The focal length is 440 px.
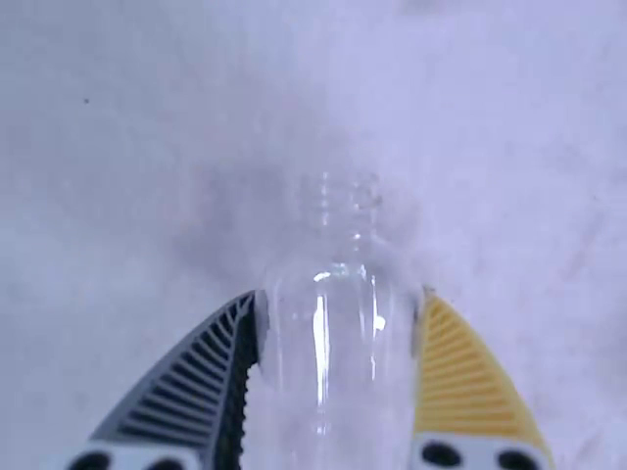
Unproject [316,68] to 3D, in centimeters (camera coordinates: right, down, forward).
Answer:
(0.1, -4.9, 13.0)

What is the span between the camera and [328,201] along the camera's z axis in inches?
5.35

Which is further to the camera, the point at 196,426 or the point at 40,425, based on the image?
the point at 40,425

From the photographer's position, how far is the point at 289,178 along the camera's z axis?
0.438 feet

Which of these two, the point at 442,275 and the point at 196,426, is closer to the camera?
the point at 196,426

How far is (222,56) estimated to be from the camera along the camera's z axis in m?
0.126

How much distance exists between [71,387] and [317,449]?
0.266 ft

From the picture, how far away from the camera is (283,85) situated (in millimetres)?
129

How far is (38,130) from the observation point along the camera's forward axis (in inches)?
4.90

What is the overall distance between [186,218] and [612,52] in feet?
0.467

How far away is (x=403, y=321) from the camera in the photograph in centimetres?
14.1

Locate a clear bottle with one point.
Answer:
(338, 323)

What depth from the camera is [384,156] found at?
0.445 ft

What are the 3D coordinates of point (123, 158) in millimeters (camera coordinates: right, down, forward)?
(-55, -22, 128)

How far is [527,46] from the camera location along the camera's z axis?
0.135 metres

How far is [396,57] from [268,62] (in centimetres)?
3.8

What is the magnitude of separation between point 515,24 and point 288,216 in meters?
0.090

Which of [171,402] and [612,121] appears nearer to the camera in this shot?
[171,402]
